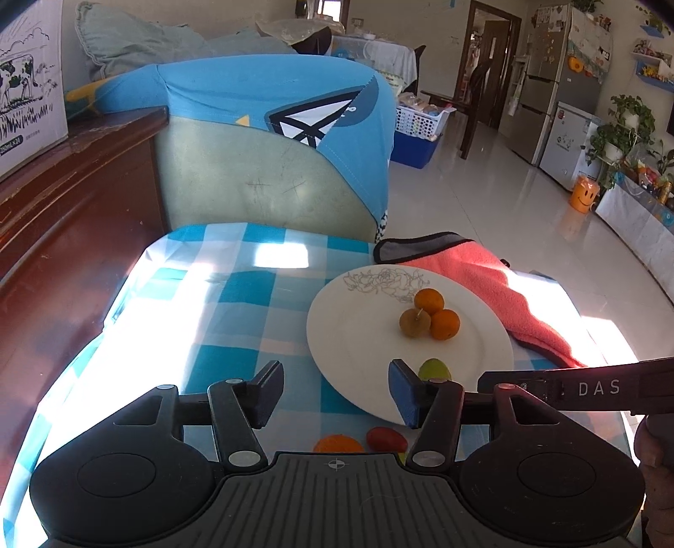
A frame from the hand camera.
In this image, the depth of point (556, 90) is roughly 1.92 m.
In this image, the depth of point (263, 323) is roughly 0.30 m.
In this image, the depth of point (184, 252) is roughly 0.37 m.
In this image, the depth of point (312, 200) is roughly 0.40 m.
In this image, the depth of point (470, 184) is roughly 1.66 m.
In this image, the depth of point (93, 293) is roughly 0.25 m.
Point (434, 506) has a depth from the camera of 0.05 m.
